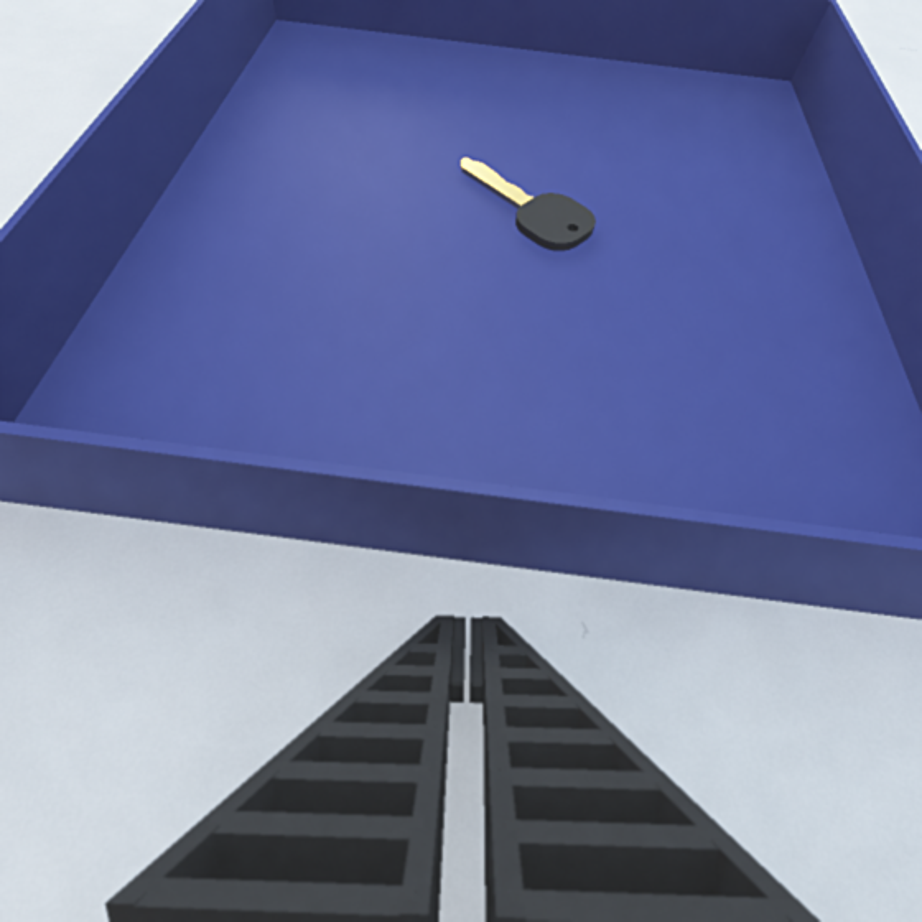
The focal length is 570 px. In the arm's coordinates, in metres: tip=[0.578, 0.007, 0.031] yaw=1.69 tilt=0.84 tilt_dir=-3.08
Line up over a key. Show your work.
Key: pixel (539, 213)
Spot straight below the gripper: (466, 633)
Gap right in the image: about 0.021 m
Gap up in the image: about 0.139 m
Image right, in the arm's axes = (cos(yaw), sin(yaw)) = (cos(1.69), sin(1.69)) = (-0.119, 0.993)
Image up, in the arm's axes = (-sin(yaw), cos(yaw)) = (-0.993, -0.119)
Move = gap right * image right + gap up * image up = 0.021 * (-0.119, 0.993) + 0.139 * (-0.993, -0.119) = (-0.141, 0.004) m
New position = tip + move = (0.578, 0.007) + (-0.141, 0.004) = (0.437, 0.011) m
Distance to move = sqrt((-0.141)^2 + 0.004^2) = 0.141 m
Lined up already (within 0.02 m)? 0.141 >= 0.02, so no
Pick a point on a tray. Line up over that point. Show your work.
Tray: pixel (473, 346)
Spot straight below the gripper: (466, 633)
Gap right in the image: about 0.000 m
Gap up in the image: about 0.081 m
Image right, in the arm's axes = (cos(yaw), sin(yaw)) = (cos(1.69), sin(1.69)) = (-0.119, 0.993)
Image up, in the arm's axes = (-sin(yaw), cos(yaw)) = (-0.993, -0.119)
Move = gap right * image right + gap up * image up = 0.000 * (-0.119, 0.993) + 0.081 * (-0.993, -0.119) = (-0.080, -0.010) m
New position = tip + move = (0.578, 0.007) + (-0.080, -0.010) = (0.498, -0.003) m
Distance to move = sqrt((-0.080)^2 + (-0.010)^2) = 0.081 m
Lined up already (within 0.02 m)? 0.081 >= 0.02, so no
